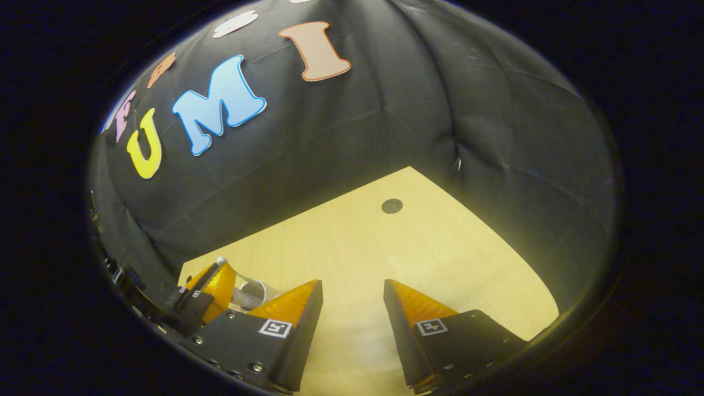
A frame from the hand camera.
How far into the scene is the spot at pixel <221, 186>, counting from the camera, in centimetres? No need to be exact.
Answer:
53 cm.
Figure out whether the spot at pixel <361, 78> or the spot at pixel <292, 199> is nearer the camera.
Answer:
The spot at pixel <361, 78>.
What's the length of the vector from the spot at pixel <221, 186> to the spot at pixel <366, 321>, in centimetres? No need to be exact.
Answer:
64 cm.
Measure the straight-line distance from the spot at pixel <416, 265> to the spot at pixel <409, 171>. I need it in centimetres. No need to be exact.
Answer:
39 cm.
What distance separates the spot at pixel <366, 321> from the camera, in centimetres? No need to be exact.
Answer:
24 cm.
what depth is the spot at pixel <329, 316> at
I need it in centimetres. No need to be exact.
Answer:
26 cm.
